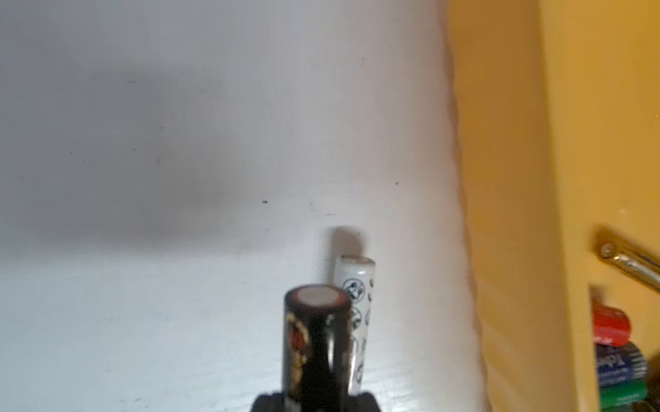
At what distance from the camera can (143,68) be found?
0.437 ft

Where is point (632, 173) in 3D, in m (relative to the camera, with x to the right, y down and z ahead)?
(0.123, -0.013, 0.177)

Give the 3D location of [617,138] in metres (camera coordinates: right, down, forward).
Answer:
(0.116, -0.026, 0.174)

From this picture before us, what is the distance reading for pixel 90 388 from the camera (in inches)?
5.63

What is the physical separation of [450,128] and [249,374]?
4.37 inches

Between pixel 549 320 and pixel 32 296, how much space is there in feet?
0.495

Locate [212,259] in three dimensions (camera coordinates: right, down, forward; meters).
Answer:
(-0.040, 0.016, 0.146)

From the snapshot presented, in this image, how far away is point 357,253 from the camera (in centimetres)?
15.8

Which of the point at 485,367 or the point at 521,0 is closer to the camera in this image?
the point at 521,0

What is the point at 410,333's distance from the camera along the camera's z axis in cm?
16.7

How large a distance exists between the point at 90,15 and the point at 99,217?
2.36 inches

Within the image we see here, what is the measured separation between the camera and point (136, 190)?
0.138 metres

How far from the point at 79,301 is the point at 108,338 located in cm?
1.5

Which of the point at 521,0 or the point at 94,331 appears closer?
the point at 521,0

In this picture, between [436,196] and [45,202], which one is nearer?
[45,202]

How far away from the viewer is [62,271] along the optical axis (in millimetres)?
136

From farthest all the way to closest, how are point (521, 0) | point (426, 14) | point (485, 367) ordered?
point (485, 367)
point (426, 14)
point (521, 0)

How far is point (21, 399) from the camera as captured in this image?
139 mm

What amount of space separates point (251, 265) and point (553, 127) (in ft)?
0.330

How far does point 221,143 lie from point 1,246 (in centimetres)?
7.4

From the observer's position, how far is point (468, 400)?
6.96 inches

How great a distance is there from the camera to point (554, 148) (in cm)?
9.5

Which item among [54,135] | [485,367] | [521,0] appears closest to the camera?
[521,0]
